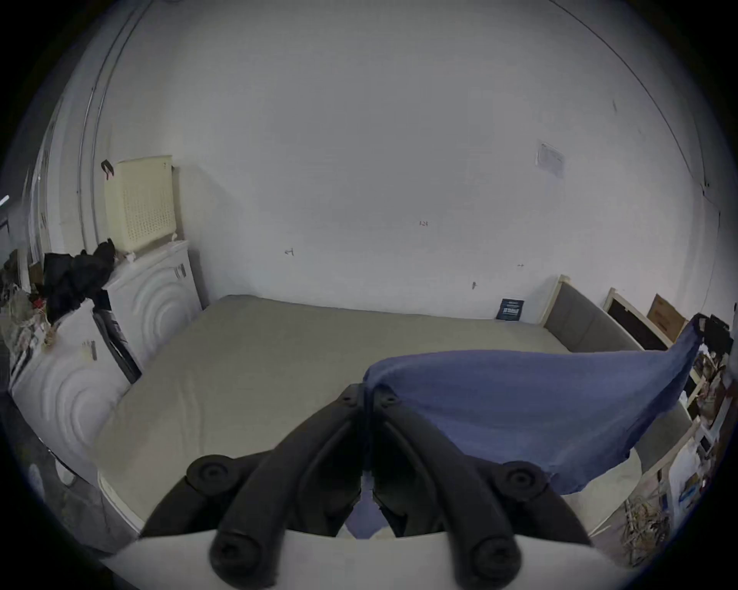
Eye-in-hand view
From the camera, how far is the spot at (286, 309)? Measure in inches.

The depth is 41.4 in.

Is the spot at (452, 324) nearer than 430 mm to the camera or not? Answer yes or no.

no

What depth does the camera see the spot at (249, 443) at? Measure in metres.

That's 0.442 m.

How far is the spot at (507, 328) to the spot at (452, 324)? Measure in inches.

Roughly 13.5 in in a straight line.

